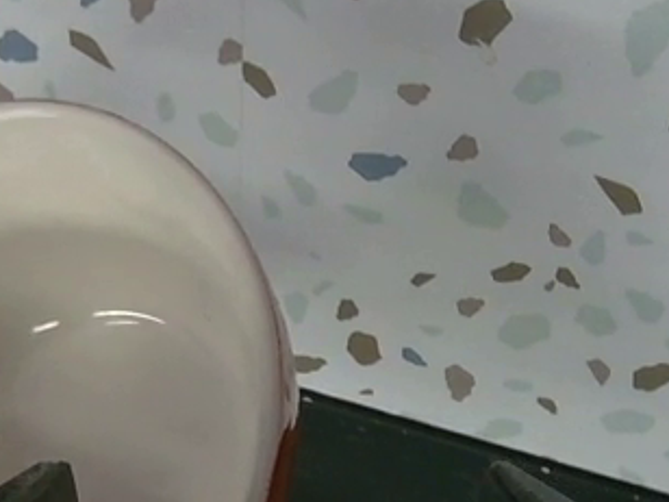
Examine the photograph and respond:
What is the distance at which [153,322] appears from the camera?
0.191 m

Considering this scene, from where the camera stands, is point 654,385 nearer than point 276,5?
No

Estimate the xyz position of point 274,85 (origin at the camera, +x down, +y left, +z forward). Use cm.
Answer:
(-5.3, 2.0, 28.7)

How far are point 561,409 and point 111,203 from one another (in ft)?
0.745

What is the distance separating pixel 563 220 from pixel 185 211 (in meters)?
0.162

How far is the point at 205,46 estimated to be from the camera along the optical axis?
28.5 centimetres

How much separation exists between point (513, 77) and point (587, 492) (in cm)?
19.3

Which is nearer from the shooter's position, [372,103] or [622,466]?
[372,103]

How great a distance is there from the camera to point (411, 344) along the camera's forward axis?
0.343 m

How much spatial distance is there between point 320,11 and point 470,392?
165mm

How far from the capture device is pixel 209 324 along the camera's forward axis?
0.181 m

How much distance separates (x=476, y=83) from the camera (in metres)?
0.267

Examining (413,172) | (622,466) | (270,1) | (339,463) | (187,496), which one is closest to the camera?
(187,496)

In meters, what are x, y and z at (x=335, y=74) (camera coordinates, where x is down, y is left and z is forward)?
(-0.055, 0.000, 0.278)

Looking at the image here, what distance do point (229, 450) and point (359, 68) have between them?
14.0cm

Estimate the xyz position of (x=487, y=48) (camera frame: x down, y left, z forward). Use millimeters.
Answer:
(-58, -44, 259)

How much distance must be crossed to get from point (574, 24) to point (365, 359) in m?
0.161

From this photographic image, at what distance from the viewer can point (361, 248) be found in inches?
12.58

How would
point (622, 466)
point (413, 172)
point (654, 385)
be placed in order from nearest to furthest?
point (413, 172) → point (654, 385) → point (622, 466)

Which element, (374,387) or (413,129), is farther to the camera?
(374,387)

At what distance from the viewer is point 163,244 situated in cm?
17.6

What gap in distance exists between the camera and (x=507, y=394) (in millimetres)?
344

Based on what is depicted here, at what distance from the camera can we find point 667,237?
0.280m
